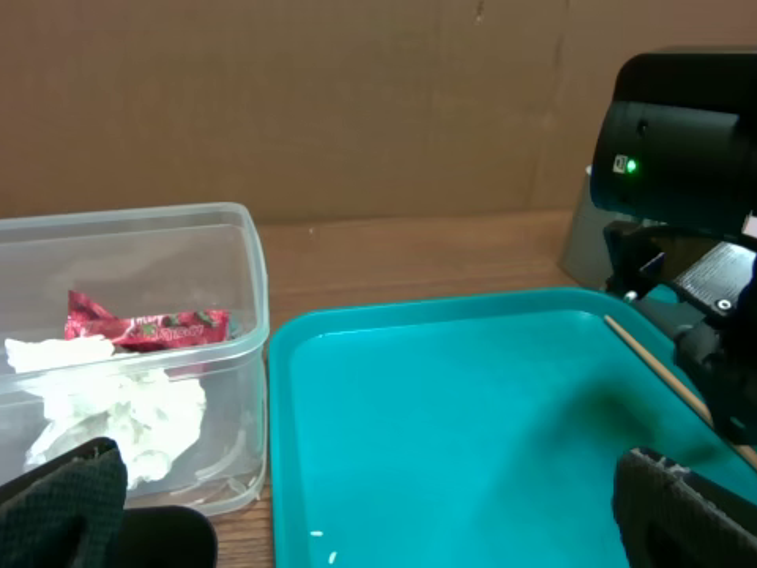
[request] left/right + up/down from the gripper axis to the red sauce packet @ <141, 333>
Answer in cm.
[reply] 15.4 centimetres left / 10.7 centimetres down
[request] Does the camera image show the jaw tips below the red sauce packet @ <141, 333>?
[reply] yes
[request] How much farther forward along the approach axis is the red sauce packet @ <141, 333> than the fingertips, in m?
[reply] 0.222 metres
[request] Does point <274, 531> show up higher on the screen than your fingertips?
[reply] no
